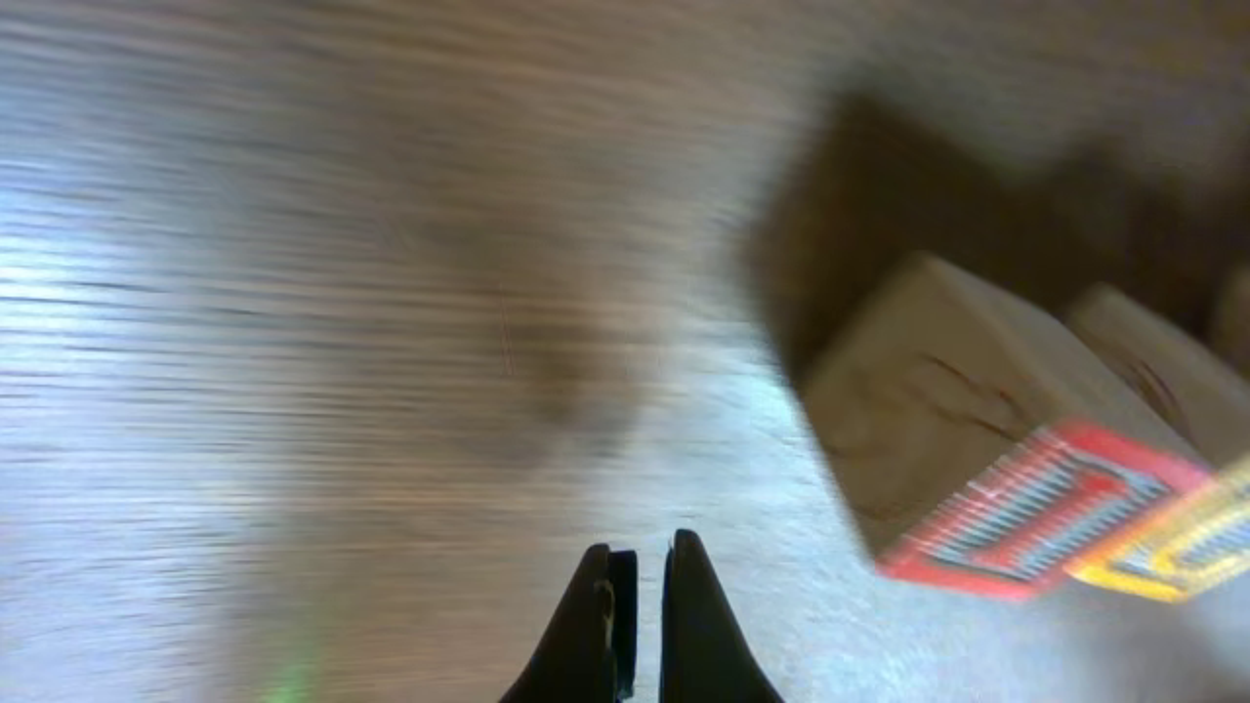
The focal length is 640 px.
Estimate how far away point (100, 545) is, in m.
0.100
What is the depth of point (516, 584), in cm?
12.4
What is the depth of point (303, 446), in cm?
9.1
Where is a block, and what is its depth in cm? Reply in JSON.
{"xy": [1000, 452], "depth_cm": 6.6}
